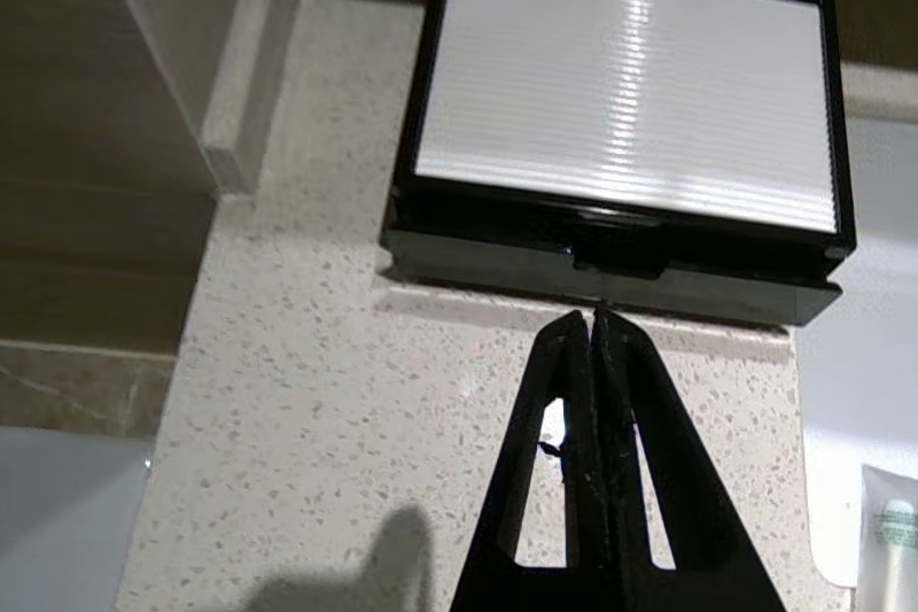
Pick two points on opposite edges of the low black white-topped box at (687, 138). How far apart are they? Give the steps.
Actual span ~ 21.6 cm
Edge pixels: (402, 138), (843, 138)
Span in pixels = 843 - 402 = 441 px
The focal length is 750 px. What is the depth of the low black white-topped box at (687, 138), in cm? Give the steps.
Depth = focal length * actual span / span in pixels = 750 * 21.6 / 441 = 36.7 cm
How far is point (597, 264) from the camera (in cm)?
35.6
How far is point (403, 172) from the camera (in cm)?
33.4
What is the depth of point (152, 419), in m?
0.612
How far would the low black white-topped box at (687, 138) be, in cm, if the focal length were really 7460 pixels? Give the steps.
Depth = focal length * actual span / span in pixels = 7460 * 21.6 / 441 = 365.4 cm
